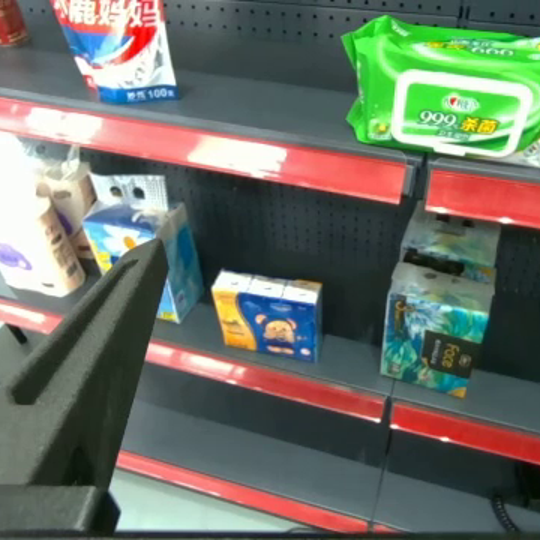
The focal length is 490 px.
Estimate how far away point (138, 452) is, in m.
0.995
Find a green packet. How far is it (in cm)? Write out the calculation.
Location: (470, 92)
Opposite edges: (465, 154), (477, 32)
Apparent size = sqrt((477 - 465)^2 + (154 - 32)^2) = 123 px
True size ≈ 10.8 cm
Depth = focal length * true size / apparent size = 490 * 10.8 / 123 = 43.0 cm
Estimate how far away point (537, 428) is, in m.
0.697
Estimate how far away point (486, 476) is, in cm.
98.9
